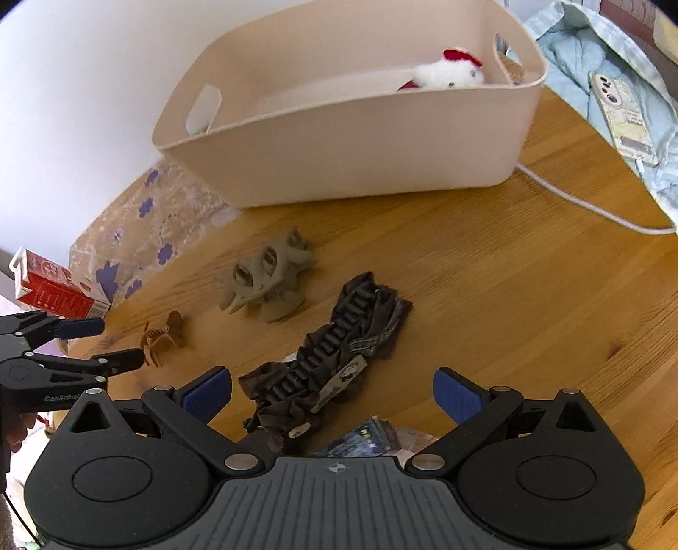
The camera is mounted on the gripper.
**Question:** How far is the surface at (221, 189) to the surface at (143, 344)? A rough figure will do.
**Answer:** Best guess: 16 centimetres.

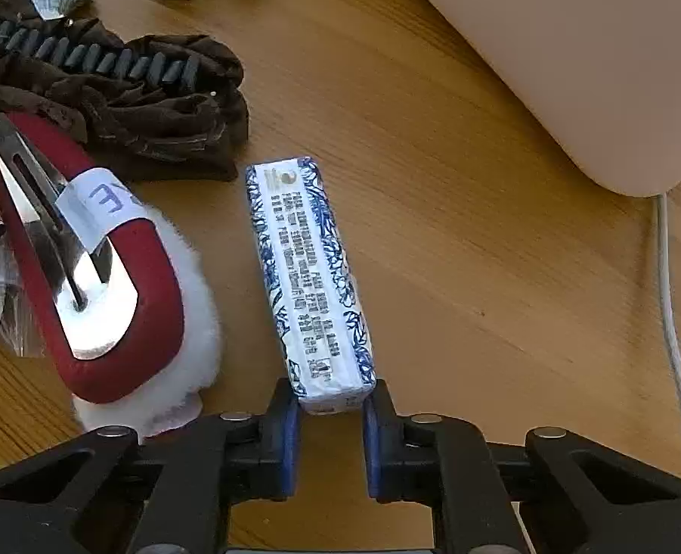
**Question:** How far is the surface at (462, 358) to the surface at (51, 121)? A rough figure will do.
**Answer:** Best guess: 16 centimetres.

